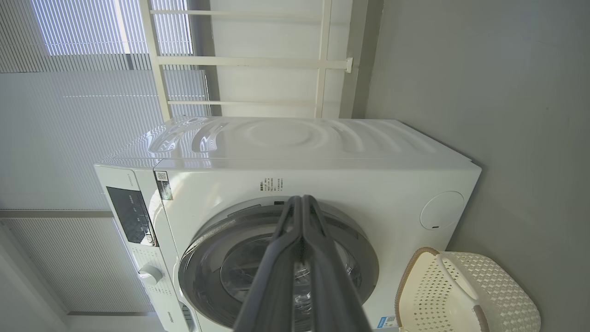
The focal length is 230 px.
Point (274, 41) is at a depth of one hundred two centimetres.
The range from the camera to point (246, 21) is ninety-eight centimetres.
Between point (547, 219) and point (283, 33), the lens is nearest to point (547, 219).
Relative to the camera, point (340, 26) sits at a depth of one hundred three centimetres.
Point (310, 13) has a depth from the camera of one hundred centimetres.
The distance of point (246, 21) from point (547, 219) is about one hundred thirteen centimetres.
Between point (340, 26) and point (310, 13), the distance is fifteen centimetres.
